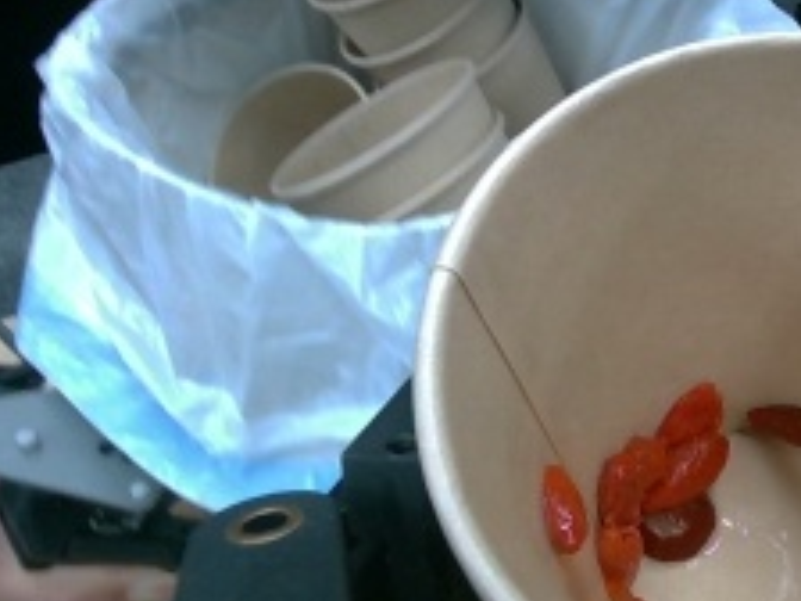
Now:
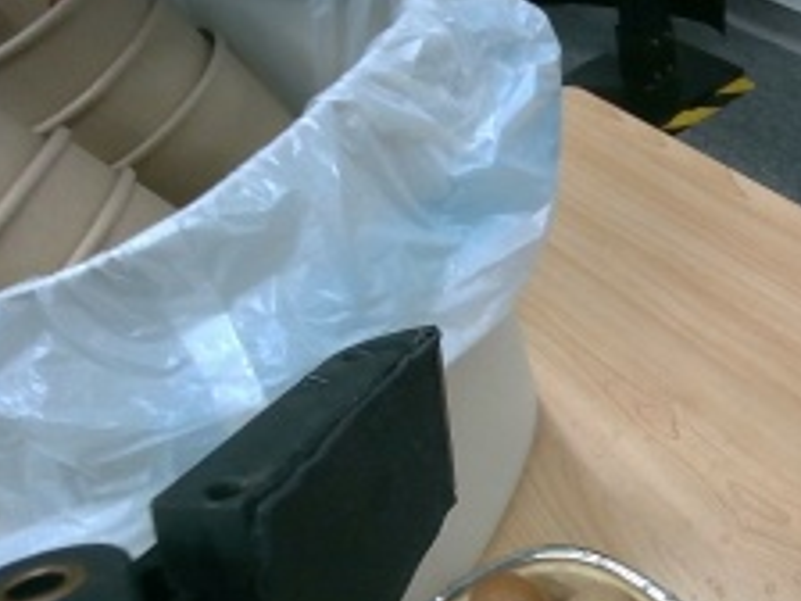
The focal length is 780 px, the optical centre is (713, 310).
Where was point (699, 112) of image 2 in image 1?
out of view
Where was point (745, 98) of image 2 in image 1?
out of view
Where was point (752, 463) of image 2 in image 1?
out of view
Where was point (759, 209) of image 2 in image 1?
out of view
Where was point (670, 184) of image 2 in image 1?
out of view
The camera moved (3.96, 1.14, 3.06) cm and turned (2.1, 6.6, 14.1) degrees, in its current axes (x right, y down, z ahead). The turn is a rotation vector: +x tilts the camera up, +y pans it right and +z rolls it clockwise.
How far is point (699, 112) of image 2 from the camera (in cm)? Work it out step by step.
In image 1: out of view, so can't triangulate
Depth ≈ 165.3 cm
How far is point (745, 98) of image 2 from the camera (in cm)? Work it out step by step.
In image 1: out of view, so can't triangulate
Depth ≈ 168.5 cm
